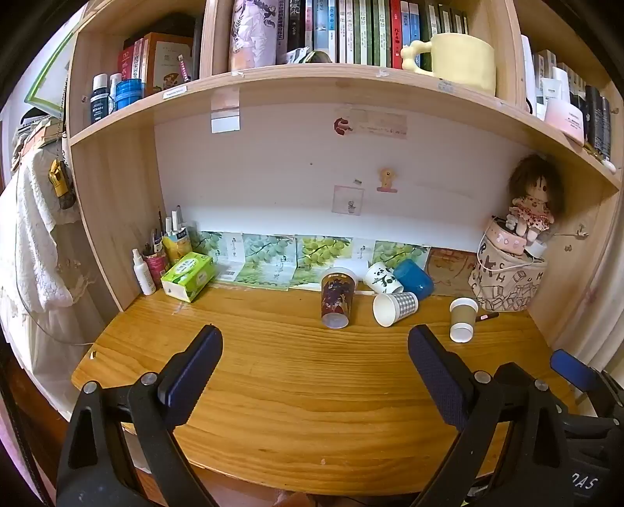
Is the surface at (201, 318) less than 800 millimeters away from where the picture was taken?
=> yes
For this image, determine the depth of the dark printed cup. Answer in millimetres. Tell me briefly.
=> The depth of the dark printed cup is 480 millimeters.
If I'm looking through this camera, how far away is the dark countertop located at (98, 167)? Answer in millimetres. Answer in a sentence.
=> I don't see the dark countertop anywhere in the frame.
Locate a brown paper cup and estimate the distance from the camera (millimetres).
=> (463, 319), 425 millimeters
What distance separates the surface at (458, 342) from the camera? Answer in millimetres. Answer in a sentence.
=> The photo places the surface at (458, 342) at a depth of 436 millimeters.
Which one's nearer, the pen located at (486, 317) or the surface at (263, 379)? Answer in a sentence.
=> Weighing the pen located at (486, 317) against the surface at (263, 379) for camera distance, the nearer is the surface at (263, 379).
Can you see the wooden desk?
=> yes
